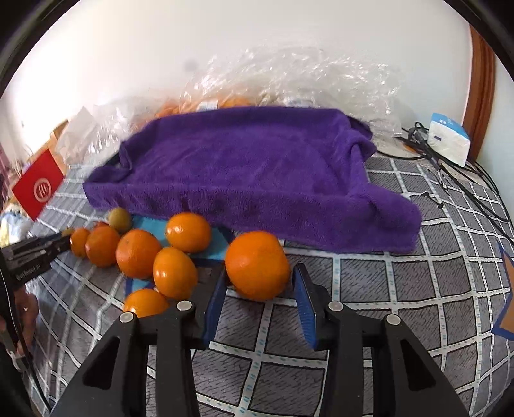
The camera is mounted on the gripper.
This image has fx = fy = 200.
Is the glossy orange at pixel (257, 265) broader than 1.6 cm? yes
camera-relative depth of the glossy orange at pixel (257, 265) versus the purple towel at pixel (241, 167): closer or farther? closer
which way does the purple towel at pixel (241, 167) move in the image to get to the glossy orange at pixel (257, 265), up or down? down
